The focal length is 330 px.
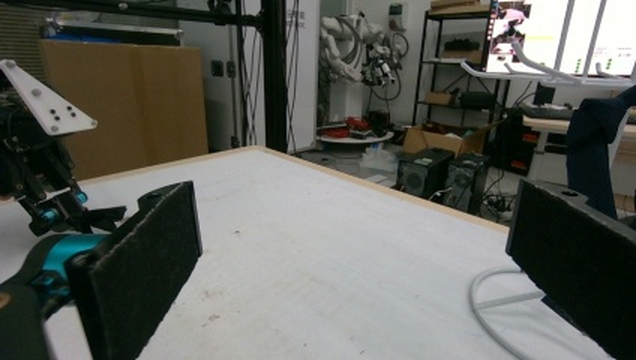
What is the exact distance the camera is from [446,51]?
304.5 cm

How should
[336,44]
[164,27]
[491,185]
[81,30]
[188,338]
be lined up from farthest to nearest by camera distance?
[336,44], [491,185], [164,27], [81,30], [188,338]

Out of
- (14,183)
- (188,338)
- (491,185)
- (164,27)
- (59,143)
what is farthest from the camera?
(491,185)

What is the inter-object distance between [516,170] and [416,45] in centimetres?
161.2

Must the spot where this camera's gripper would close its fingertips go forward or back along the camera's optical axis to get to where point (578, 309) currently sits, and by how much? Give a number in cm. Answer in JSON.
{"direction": "back", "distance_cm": 4.2}

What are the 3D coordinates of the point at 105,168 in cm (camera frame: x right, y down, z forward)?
(-113.4, -5.6, 172.8)

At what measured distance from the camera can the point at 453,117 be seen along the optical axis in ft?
10.48

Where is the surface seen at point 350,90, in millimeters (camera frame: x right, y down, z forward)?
(310, -861, 3173)

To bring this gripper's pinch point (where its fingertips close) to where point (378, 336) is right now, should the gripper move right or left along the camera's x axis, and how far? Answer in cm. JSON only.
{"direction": "right", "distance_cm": 4.0}

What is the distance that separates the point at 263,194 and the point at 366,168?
7.257 feet

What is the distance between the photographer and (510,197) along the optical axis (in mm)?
2127

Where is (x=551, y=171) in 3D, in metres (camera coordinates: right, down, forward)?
(1.169, -0.037, 1.625)

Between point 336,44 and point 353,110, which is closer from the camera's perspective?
point 336,44

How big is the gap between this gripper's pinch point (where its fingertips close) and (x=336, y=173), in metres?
0.52

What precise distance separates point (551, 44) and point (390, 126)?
2.06m

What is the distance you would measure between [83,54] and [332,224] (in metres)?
1.73

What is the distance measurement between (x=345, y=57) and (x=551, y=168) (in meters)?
1.96

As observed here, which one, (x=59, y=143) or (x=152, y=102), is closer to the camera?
(x=59, y=143)

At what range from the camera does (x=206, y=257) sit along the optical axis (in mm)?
362

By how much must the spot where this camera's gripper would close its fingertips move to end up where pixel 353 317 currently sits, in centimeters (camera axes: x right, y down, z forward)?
(2.2, 11.4, 17.1)

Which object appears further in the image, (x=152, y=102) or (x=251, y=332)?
(x=152, y=102)

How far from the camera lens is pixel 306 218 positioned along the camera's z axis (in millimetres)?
454

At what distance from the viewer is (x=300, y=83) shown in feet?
8.29

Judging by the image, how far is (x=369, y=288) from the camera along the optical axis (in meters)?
0.32

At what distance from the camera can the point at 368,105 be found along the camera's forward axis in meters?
3.64

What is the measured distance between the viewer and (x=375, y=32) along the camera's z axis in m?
3.19

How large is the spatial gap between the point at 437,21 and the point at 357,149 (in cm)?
148.3
